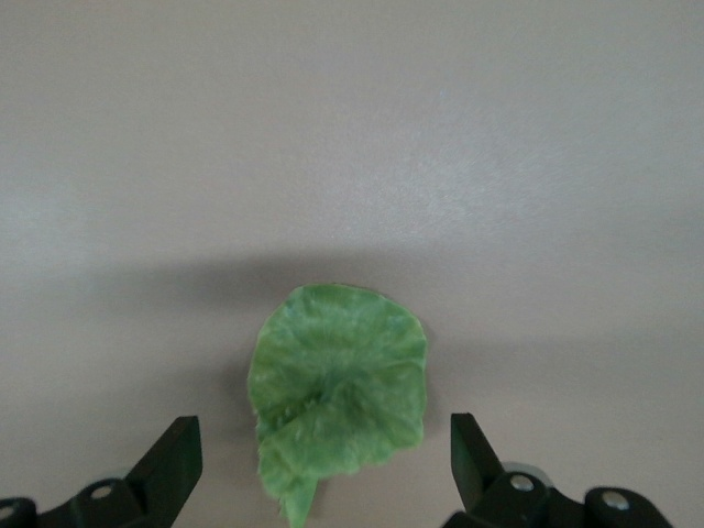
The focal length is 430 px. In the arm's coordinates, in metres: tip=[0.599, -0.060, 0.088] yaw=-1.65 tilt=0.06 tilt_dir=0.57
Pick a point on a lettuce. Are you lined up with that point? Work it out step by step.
Lettuce: at (338, 389)
Spot straight below the gripper: (341, 355)
Offset right in the picture: about -0.002 m
Offset up in the picture: about -0.021 m
Picture right, in the arm's axes = (cos(yaw), sin(yaw)) = (cos(-1.65), sin(-1.65)) = (-0.079, -0.997)
Picture up, in the arm's axes = (-sin(yaw), cos(yaw)) = (0.997, -0.079)
Move = offset right * picture right + offset up * picture up = -0.002 * (-0.079, -0.997) + (-0.021) * (0.997, -0.079) = (-0.021, 0.004) m
Target = tip + move = (0.599, -0.060) + (-0.021, 0.004) = (0.578, -0.056) m
Length of the move = sqrt((-0.021)^2 + 0.004^2) = 0.021 m
Lined up (within 0.02 m)? 0.021 >= 0.02, so no
